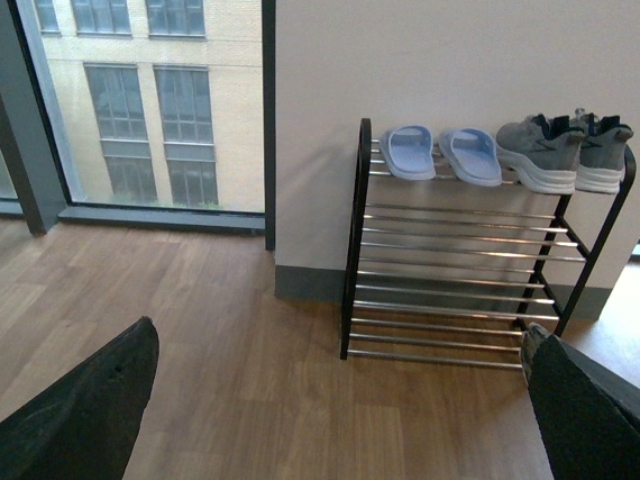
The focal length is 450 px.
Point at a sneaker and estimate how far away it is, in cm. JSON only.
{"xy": [539, 146], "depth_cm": 81.5}
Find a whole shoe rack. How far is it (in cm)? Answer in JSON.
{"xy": [451, 320], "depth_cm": 115.9}
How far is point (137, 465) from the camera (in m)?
0.854
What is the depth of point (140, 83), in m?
1.498
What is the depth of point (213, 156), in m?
1.598
